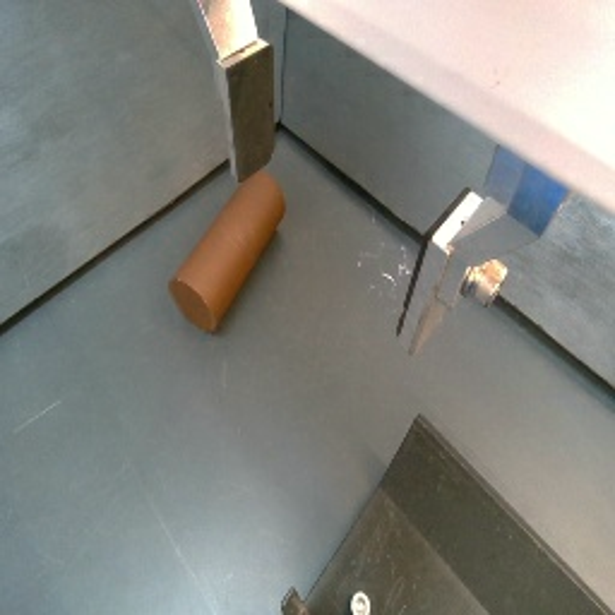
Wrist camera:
<question>Which of the spot at pixel 392,178 and the spot at pixel 104,577 is the camera farther from?</question>
<answer>the spot at pixel 392,178</answer>
<question>Could you estimate how much farther the spot at pixel 267,138 is from the camera than the spot at pixel 433,70?</question>
<answer>60 mm</answer>
<question>Let me know the depth of the spot at pixel 123,476.</question>
<answer>230 mm</answer>
<question>how far away is the spot at pixel 205,171 from the camera in this shot</question>
<answer>350 mm</answer>
